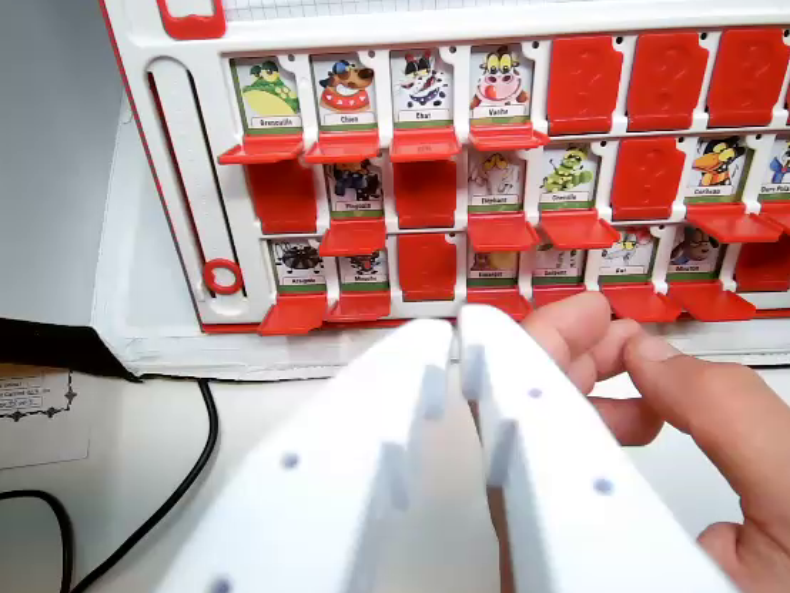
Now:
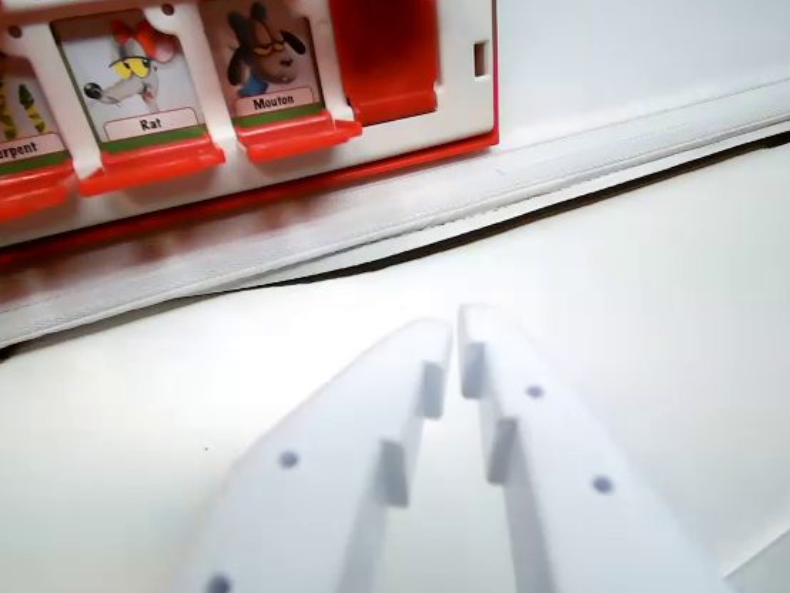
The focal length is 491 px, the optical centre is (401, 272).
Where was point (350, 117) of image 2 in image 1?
[733, 287]
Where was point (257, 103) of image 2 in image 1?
[679, 268]
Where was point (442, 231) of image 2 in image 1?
[761, 359]
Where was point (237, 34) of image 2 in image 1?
[685, 237]
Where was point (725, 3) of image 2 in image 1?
out of view
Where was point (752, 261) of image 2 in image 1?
out of view
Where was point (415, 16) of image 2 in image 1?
out of view
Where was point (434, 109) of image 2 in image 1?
[786, 290]
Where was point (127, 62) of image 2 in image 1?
[625, 243]
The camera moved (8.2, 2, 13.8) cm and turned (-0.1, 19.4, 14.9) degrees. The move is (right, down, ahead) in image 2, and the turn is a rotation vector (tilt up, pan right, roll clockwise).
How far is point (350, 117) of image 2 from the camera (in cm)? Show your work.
In image 1: (733, 287)
Lens distortion: small
Without the rotation = (733, 287) rotated by (0.1, -19.4, -14.9) degrees = (525, 230)
Shift in x = 525 − 350 = 175 px
Pixels from centre = 525 − 401 = 124 px
Depth = (focal length × move right − pixels from centre × move ahead) ÷ shift = (491 × 8.2 − 124 × 13.8) ÷ 175 = (4026.2 − 1711.2) ÷ 175 = 2315 ÷ 175 = 13.2 cm
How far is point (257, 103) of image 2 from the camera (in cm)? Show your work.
In image 1: (679, 268)
Lens distortion: small
Without the rotation = (679, 268) rotated by (0.1, -19.4, -14.9) degrees = (481, 225)
Shift in x = 481 − 257 = 224 px
Pixels from centre = 481 − 401 = 80 px
Depth = (focal length × move right − pixels from centre × move ahead) ÷ shift = (491 × 8.2 − 80 × 13.8) ÷ 224 = (4026.2 − 1104) ÷ 224 = 2922.2 ÷ 224 = 13.0 cm
